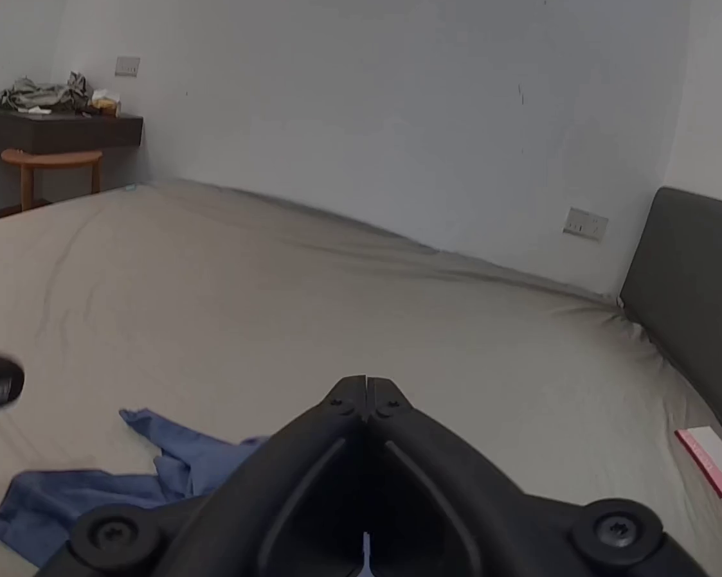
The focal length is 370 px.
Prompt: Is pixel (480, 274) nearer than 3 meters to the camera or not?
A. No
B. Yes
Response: B. Yes

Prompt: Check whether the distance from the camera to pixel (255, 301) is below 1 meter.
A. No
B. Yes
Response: B. Yes

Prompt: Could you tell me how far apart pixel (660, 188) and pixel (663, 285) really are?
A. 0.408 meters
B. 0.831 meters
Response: A. 0.408 meters

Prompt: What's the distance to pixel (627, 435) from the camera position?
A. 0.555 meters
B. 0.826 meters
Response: A. 0.555 meters

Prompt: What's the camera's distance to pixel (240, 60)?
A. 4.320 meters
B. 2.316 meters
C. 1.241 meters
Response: C. 1.241 meters

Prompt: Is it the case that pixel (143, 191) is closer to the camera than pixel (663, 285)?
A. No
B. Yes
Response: A. No

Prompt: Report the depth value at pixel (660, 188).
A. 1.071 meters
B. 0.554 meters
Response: A. 1.071 meters

